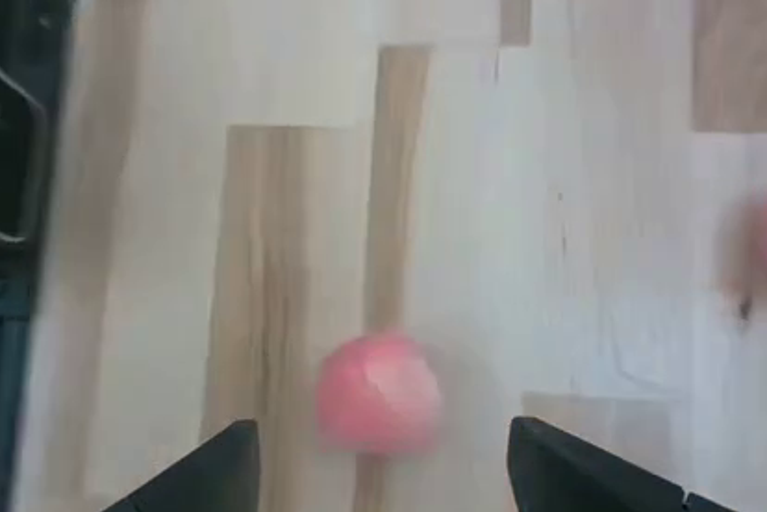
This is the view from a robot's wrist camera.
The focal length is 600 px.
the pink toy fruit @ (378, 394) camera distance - 14 centimeters.
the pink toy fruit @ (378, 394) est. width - 3 centimeters.
